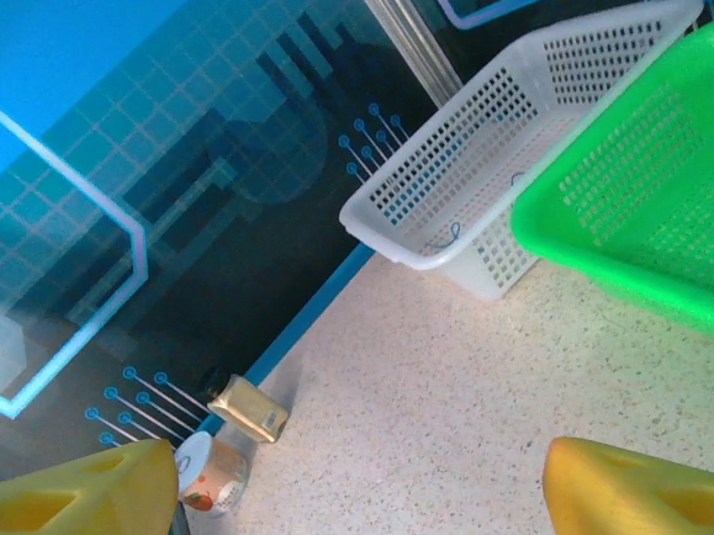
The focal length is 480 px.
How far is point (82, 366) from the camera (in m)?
0.642
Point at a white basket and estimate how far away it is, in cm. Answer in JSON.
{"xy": [498, 144], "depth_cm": 64.9}
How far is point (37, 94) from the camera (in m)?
0.566
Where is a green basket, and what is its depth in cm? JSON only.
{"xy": [646, 194], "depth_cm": 41.5}
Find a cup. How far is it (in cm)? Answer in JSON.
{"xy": [209, 475], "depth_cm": 50.9}
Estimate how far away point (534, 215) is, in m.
0.382
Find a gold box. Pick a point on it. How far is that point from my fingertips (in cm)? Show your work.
Where the fingertips would meet: at (359, 464), depth ≈ 9.3 cm
Gold box: at (249, 408), depth ≈ 53.8 cm
Ahead = object depth - fingertip depth = 53.8 - 9.3 = 44.5 cm
Right of the fingertips ≈ -11.5 cm
Down from the fingertips ≈ 10.3 cm
Total distance = √(ahead² + right² + down²) = √(44.5² + (-11.5)² + 10.3²) = 47.1 cm
